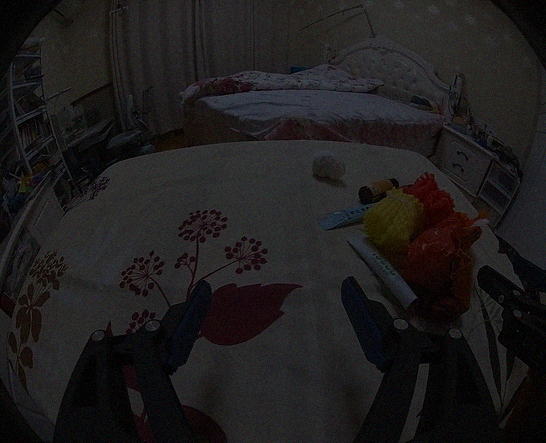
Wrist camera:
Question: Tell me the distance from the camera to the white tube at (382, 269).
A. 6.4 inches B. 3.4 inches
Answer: A.

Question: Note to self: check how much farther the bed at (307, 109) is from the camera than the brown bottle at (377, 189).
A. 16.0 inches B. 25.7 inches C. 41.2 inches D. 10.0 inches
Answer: A.

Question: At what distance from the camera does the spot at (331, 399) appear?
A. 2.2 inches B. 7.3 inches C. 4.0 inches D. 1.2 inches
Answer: C.

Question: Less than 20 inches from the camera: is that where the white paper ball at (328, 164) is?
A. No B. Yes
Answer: B.

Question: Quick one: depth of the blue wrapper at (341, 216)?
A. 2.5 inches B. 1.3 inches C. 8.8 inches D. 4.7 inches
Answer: C.

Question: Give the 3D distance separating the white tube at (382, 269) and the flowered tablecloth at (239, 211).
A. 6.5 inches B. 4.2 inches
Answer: A.

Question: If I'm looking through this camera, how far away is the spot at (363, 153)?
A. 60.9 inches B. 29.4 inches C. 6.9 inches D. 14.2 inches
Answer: D.

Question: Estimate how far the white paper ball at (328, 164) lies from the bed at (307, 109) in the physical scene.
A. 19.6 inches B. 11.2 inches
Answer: A.

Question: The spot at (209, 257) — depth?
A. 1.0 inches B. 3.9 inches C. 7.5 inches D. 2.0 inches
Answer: C.

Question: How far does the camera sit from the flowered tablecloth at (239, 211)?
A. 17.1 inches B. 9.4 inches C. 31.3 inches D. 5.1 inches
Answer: B.

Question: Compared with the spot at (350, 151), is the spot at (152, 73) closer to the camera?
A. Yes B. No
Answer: B.

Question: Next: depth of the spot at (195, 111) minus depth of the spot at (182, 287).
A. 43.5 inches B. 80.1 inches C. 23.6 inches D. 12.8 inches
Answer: A.

